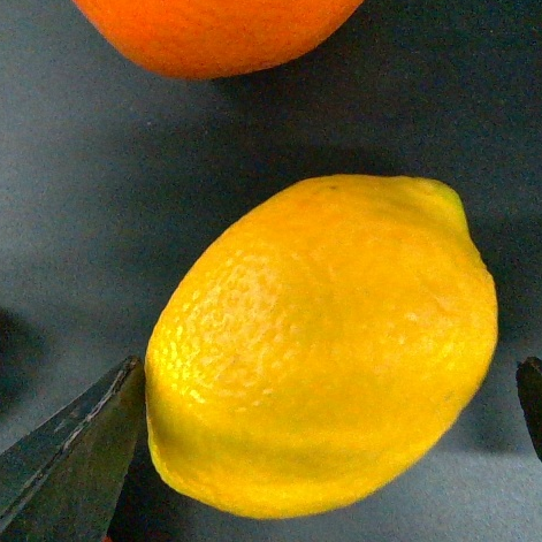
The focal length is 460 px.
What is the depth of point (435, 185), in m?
0.097
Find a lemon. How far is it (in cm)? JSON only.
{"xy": [325, 348], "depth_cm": 7.7}
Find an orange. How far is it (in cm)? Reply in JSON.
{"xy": [214, 24], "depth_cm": 8.9}
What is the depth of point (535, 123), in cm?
13.2
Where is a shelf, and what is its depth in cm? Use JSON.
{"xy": [27, 162], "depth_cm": 15.5}
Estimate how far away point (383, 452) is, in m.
0.081
